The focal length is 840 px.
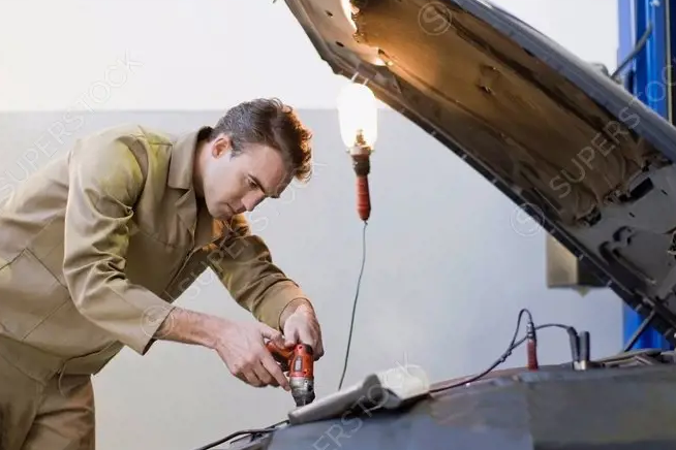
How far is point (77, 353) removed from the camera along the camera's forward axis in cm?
219

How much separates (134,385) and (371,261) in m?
1.01

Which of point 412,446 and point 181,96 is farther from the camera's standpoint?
point 181,96

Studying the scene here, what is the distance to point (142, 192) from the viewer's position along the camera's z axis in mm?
2044

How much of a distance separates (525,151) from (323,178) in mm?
1547

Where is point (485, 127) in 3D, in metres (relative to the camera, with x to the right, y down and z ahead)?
(0.31, -0.21, 1.81)

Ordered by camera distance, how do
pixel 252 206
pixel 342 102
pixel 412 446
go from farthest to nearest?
1. pixel 342 102
2. pixel 252 206
3. pixel 412 446

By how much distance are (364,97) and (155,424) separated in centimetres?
143

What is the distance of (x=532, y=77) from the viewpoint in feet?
4.57

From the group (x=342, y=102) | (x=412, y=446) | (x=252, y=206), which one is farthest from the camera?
(x=342, y=102)

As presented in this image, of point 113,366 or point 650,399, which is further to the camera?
point 113,366

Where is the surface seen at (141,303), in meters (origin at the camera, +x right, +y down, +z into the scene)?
(-0.41, 0.16, 1.74)

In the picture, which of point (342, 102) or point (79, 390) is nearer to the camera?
point (79, 390)

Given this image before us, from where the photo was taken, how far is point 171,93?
3291 mm

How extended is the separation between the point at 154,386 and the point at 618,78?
198cm

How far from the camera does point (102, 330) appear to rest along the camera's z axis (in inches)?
86.6

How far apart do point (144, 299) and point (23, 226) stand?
623 millimetres

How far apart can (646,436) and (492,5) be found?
0.59 meters

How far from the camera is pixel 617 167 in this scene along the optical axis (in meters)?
1.51

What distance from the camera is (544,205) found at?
1.92 metres

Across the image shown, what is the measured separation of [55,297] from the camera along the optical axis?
2.16 meters

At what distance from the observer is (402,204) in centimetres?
325

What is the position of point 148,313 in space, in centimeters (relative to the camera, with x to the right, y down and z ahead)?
(-39, 18, 174)
